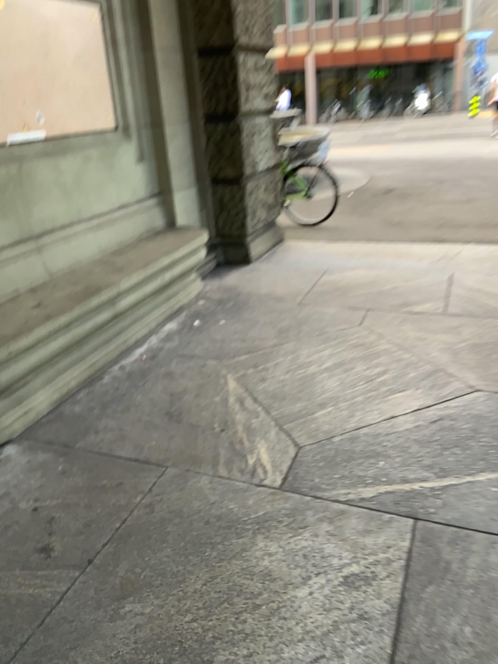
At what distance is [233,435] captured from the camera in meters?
2.46

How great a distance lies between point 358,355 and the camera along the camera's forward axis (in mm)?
3100

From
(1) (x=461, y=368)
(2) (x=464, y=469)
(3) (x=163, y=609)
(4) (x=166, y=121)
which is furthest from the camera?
(4) (x=166, y=121)

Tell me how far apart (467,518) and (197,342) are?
6.27 feet

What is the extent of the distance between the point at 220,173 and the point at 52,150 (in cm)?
184

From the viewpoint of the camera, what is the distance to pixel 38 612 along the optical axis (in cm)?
168

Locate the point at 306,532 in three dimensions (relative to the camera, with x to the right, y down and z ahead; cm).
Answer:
(20, 71, 191)

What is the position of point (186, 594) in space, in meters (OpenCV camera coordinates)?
(-0.19, 0.82, 1.70)

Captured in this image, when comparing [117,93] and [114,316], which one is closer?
[114,316]

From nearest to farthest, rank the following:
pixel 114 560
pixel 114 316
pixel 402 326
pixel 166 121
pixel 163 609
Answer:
1. pixel 163 609
2. pixel 114 560
3. pixel 114 316
4. pixel 402 326
5. pixel 166 121

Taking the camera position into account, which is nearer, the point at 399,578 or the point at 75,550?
the point at 399,578

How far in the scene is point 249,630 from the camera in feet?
5.16

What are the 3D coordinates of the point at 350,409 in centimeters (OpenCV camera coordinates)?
(48, 40, 260)

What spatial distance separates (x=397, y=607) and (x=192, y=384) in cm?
158

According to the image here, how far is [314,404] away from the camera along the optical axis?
2660mm

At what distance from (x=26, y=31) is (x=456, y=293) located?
3.11 meters

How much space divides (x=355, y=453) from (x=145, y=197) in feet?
8.59

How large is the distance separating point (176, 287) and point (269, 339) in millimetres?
849

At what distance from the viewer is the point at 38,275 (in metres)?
3.10

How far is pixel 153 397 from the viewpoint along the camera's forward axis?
9.24 ft

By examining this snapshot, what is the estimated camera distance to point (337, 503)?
2.03 metres

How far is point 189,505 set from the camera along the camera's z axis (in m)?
2.06

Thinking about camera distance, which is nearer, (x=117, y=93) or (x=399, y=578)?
(x=399, y=578)
